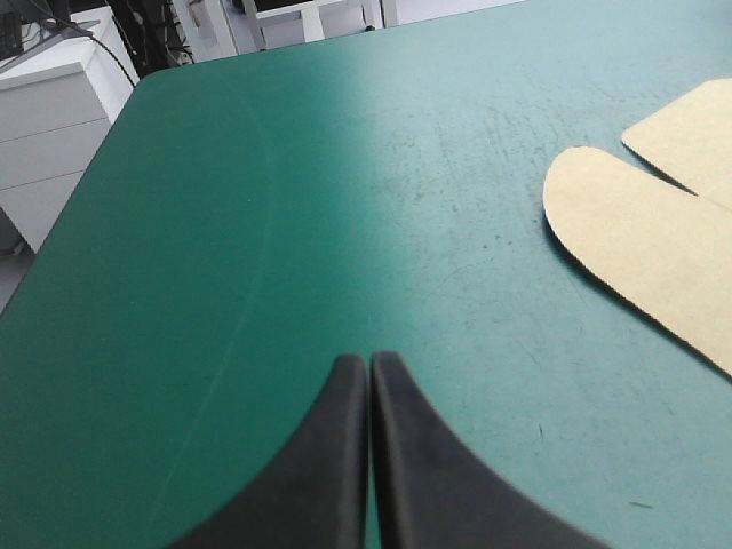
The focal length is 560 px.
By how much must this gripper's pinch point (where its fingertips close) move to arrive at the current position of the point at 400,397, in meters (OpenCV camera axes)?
(0.005, -0.006, -0.025)

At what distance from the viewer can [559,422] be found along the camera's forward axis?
0.934 feet

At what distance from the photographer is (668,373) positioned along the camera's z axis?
29.5cm

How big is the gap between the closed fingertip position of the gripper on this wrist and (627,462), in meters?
0.20

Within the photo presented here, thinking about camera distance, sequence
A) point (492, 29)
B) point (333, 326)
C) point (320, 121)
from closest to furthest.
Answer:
point (333, 326), point (320, 121), point (492, 29)

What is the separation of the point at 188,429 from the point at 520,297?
210mm

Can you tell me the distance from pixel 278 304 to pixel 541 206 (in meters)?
0.20

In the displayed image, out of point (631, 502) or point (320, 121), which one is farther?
point (320, 121)

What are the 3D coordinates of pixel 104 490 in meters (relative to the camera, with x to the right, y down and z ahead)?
(-0.135, 0.129, 0.302)

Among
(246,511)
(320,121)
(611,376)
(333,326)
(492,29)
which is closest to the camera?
(246,511)

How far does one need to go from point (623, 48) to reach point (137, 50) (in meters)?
1.95

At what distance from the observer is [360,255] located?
0.40 meters

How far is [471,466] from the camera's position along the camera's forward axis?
0.248 feet

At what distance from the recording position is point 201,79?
0.70 metres

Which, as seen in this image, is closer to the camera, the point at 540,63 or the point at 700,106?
the point at 700,106

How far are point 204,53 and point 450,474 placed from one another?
2775 millimetres

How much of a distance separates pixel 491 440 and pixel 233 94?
0.50 meters

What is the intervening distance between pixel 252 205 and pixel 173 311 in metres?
0.12

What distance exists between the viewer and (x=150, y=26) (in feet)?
7.08

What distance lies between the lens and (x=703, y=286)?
332 millimetres

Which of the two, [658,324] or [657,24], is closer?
[658,324]

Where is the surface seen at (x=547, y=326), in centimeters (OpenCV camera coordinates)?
(10.8, 4.7, 32.9)

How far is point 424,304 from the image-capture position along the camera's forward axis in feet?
1.18

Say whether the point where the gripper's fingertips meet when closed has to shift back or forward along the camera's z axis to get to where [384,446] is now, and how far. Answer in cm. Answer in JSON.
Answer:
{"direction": "back", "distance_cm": 3.5}

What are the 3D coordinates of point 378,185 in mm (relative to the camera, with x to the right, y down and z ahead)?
(14, -50, 464)

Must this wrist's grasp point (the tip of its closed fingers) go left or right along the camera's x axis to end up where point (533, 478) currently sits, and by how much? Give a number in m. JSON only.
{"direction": "right", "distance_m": 0.079}

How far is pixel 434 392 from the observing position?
30.9cm
